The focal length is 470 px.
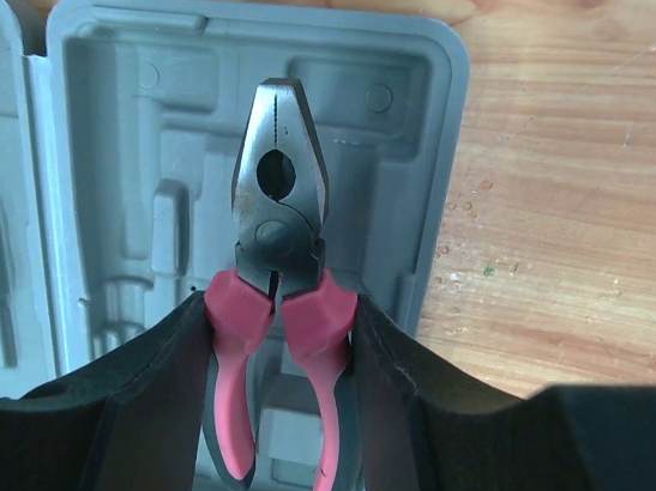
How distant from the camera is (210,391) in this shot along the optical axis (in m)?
0.146

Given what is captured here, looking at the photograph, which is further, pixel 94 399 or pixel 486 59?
pixel 486 59

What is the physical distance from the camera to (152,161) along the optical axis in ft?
0.514

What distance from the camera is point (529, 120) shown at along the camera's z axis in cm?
15.0

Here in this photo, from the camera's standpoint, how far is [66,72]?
5.36 inches

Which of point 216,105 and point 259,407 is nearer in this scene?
point 216,105

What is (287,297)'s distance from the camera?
12.5 cm

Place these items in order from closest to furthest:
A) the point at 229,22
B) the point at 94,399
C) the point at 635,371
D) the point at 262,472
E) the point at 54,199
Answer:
the point at 94,399
the point at 229,22
the point at 54,199
the point at 635,371
the point at 262,472

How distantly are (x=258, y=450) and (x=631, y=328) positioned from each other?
0.144 metres

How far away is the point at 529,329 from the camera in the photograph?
174 millimetres

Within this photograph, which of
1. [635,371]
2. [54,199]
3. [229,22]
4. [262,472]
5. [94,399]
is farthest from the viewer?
[262,472]

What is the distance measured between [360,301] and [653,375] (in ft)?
0.394

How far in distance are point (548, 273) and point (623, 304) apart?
2.8 cm

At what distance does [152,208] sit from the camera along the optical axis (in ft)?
0.498

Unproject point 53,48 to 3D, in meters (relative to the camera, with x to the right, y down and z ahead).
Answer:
(-0.081, -0.058, 0.133)

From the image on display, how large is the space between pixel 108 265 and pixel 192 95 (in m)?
0.069

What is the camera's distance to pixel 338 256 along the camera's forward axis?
16.0cm

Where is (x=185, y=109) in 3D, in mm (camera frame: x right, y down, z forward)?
(-47, -45, 150)

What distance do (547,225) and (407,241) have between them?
0.176 ft

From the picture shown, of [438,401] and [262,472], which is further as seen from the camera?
[262,472]

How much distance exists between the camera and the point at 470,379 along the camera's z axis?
0.084 m

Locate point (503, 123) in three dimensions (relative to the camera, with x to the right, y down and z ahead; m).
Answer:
(0.056, -0.039, 0.151)

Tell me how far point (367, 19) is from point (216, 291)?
0.275 ft
